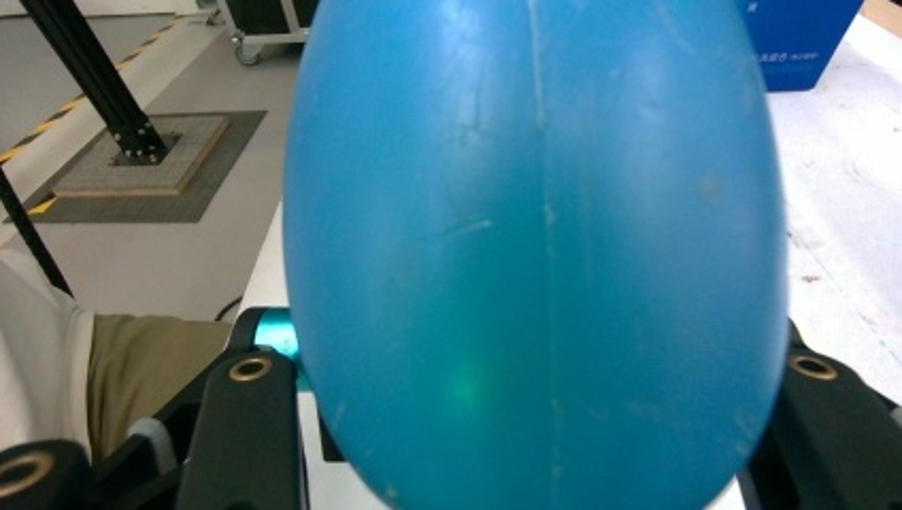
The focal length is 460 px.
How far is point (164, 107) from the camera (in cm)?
164.8
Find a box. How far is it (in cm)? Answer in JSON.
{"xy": [796, 26], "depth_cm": 31.6}
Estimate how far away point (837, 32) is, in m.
0.321
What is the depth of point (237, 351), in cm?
8.7
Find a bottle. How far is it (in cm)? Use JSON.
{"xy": [537, 230], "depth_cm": 5.2}
